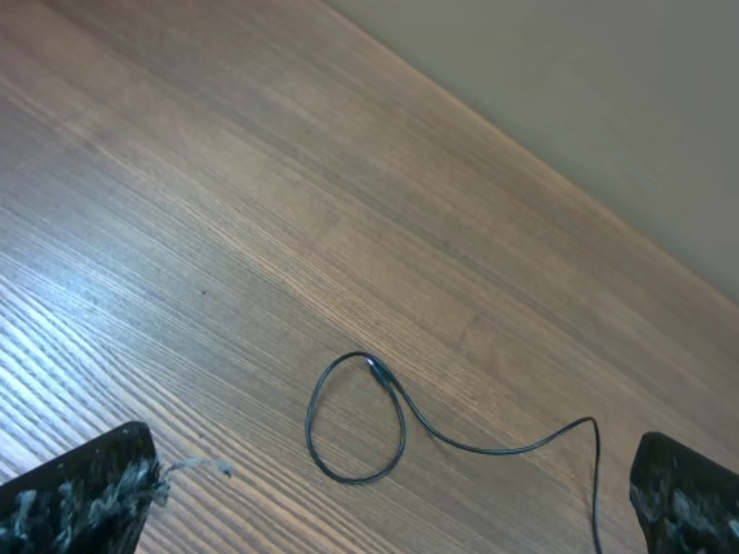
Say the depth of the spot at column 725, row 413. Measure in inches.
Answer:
21.5 in.
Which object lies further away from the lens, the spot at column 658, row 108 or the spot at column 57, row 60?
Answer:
The spot at column 658, row 108.
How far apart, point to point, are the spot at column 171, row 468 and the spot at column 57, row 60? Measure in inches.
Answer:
15.1 in.
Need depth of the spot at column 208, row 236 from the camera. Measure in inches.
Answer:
17.2 in.
